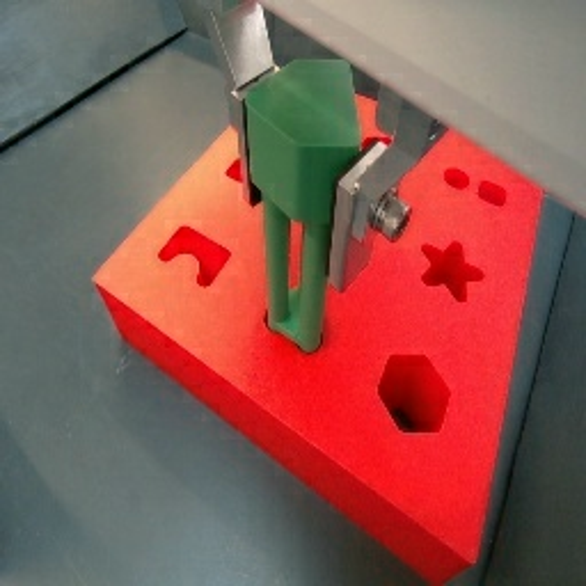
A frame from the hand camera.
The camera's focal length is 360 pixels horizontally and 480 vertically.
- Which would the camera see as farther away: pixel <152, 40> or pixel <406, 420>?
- Farther: pixel <152, 40>
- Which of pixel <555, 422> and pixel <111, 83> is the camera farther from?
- Pixel <111, 83> is further.
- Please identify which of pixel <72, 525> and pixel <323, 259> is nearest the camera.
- Pixel <323, 259>, I think.
